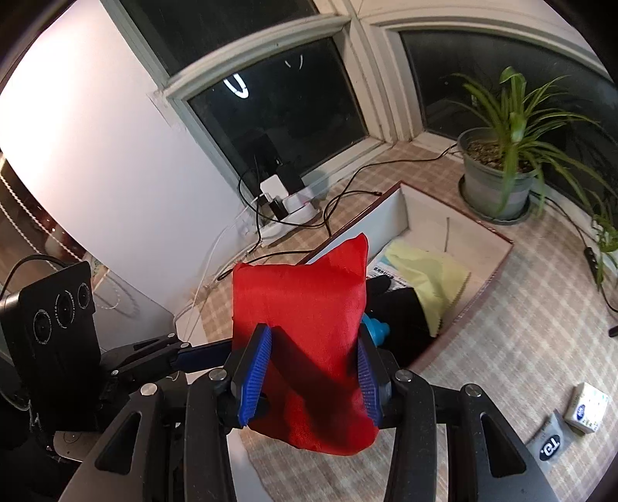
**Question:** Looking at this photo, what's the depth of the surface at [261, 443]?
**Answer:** about 28.0 centimeters

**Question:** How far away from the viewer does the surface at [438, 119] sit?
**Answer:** about 44.5 centimeters

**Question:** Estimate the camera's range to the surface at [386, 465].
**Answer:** about 21.0 centimeters

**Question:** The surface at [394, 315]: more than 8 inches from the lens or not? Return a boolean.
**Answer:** true

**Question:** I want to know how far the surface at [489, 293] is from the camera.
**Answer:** about 27.8 centimeters

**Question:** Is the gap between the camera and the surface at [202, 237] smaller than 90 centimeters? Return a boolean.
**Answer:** true

